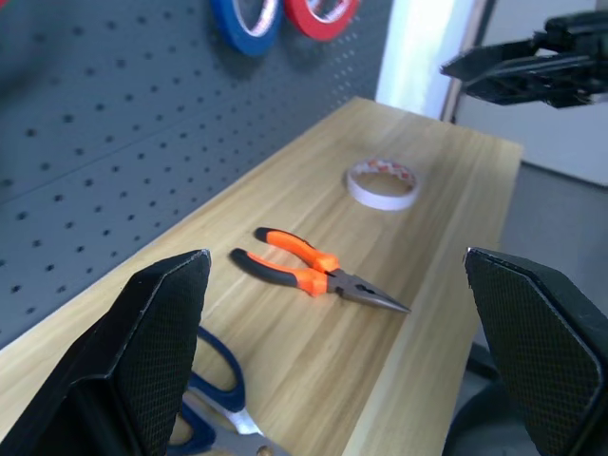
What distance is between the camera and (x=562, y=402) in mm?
65

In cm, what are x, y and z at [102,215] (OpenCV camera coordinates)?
(-15.9, -1.0, 29.7)

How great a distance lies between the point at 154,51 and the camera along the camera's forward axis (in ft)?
0.908

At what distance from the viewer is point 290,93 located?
0.477 meters

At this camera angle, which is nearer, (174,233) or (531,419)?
(531,419)

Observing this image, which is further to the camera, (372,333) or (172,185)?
(172,185)

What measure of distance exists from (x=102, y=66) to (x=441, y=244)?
0.343m

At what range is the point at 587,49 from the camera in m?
0.243

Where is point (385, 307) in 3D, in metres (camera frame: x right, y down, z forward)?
(0.069, 0.066, 0.311)

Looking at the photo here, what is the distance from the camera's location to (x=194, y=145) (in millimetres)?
359

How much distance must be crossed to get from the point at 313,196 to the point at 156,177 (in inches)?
7.17

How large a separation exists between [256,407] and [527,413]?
8.47 inches

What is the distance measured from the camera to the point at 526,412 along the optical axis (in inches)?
2.96

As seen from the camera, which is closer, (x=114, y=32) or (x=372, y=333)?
(x=114, y=32)

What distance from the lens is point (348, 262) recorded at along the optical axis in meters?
0.366

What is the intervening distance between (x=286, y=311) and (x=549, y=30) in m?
0.293

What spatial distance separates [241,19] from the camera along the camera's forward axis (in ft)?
1.102

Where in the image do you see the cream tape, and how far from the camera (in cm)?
(382, 183), 47.7 cm
